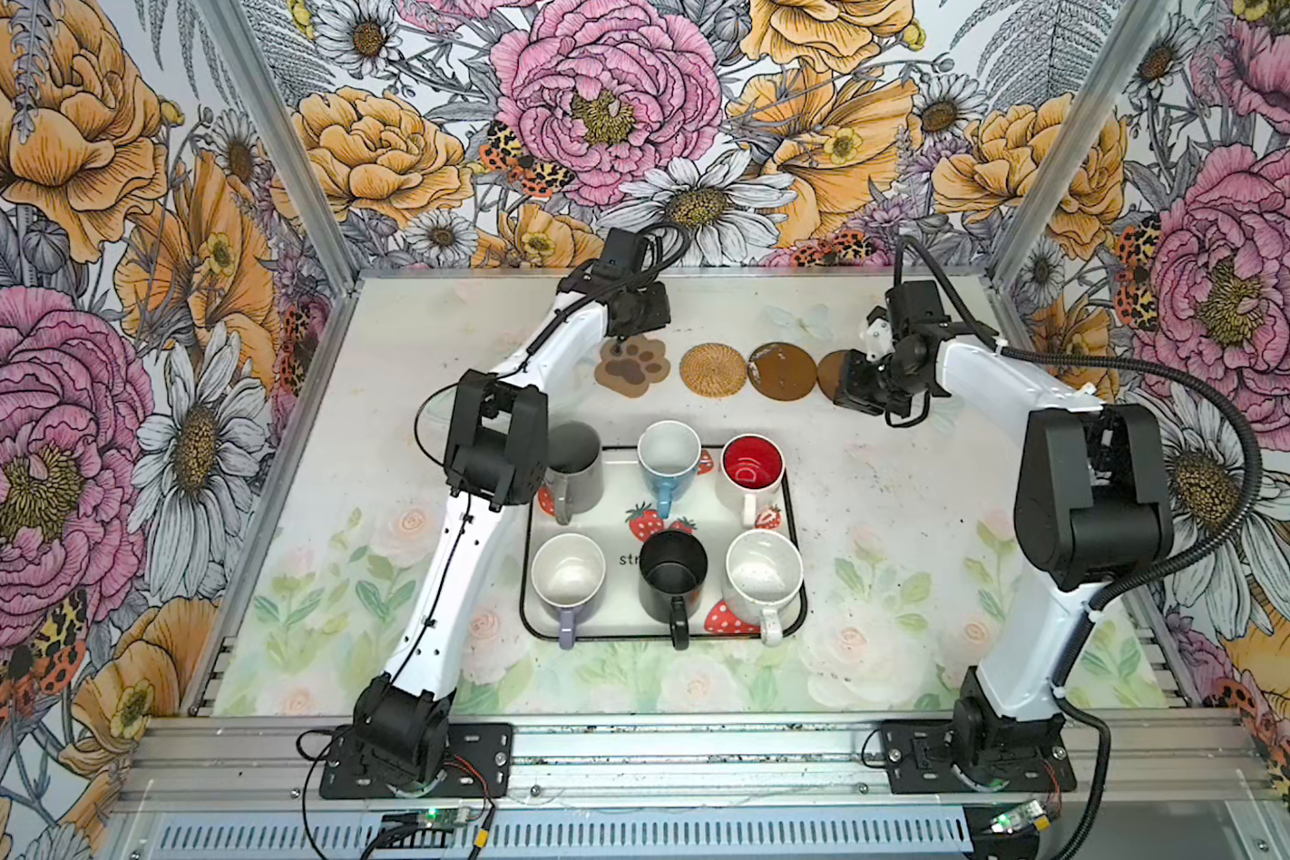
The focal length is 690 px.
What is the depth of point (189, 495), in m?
0.86
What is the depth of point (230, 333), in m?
0.94
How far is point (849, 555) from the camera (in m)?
0.91
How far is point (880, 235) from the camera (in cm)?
124.6
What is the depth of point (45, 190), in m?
0.65
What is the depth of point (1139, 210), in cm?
94.7
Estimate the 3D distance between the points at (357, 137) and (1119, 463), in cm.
106.9
